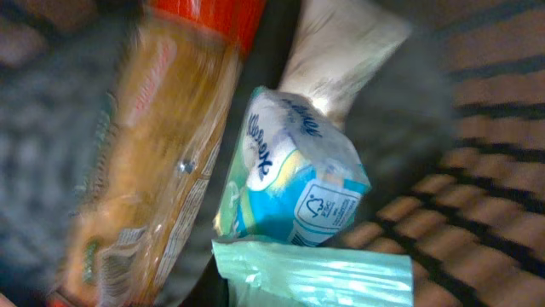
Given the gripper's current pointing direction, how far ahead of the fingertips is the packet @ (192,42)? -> Along the tool axis, the packet @ (192,42) sits beyond the tool tip by 0.084 metres.
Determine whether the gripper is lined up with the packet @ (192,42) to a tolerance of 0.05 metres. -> no
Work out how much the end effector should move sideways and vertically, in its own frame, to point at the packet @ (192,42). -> To center the packet @ (192,42) on the tool axis, the gripper moves 0.042 metres to the left and 0.061 metres up.
